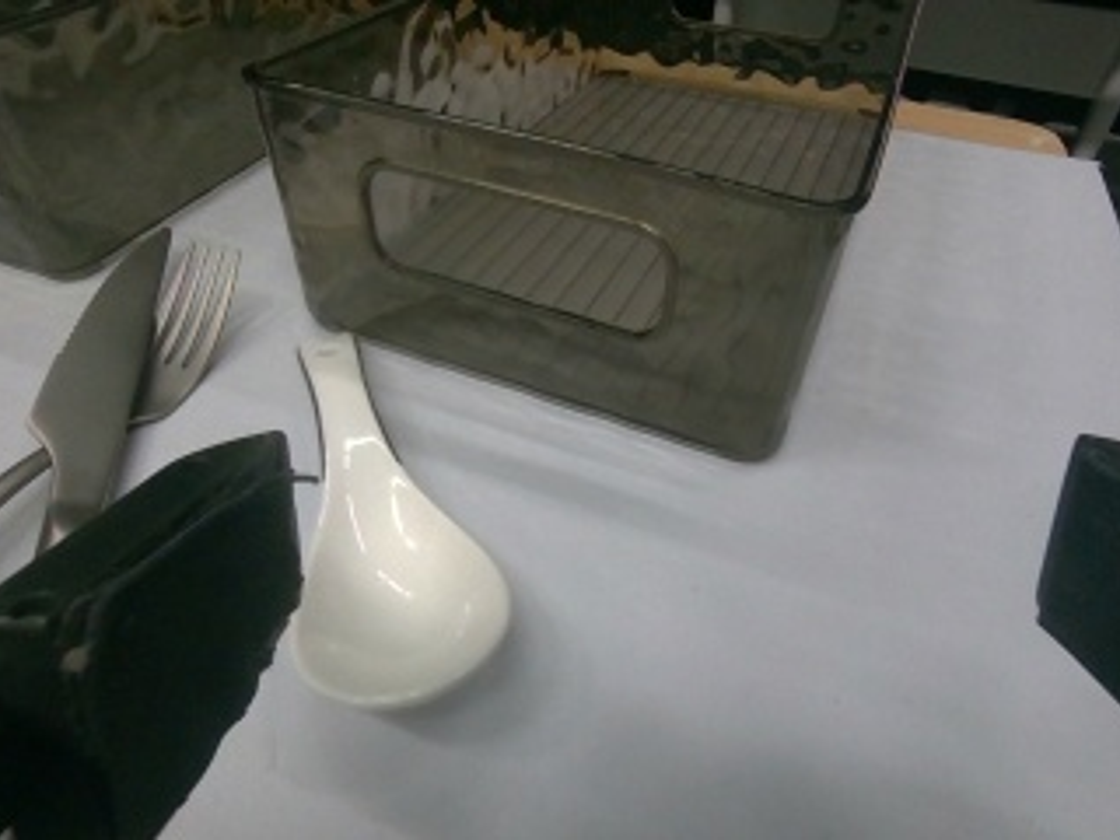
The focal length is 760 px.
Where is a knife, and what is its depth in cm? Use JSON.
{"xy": [89, 393], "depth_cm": 19.9}
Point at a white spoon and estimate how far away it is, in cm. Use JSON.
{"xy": [404, 614], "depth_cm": 15.6}
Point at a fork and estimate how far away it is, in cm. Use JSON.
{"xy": [201, 285], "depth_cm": 24.5}
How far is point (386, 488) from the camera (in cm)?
17.9
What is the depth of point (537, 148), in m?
0.166
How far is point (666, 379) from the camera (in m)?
0.196
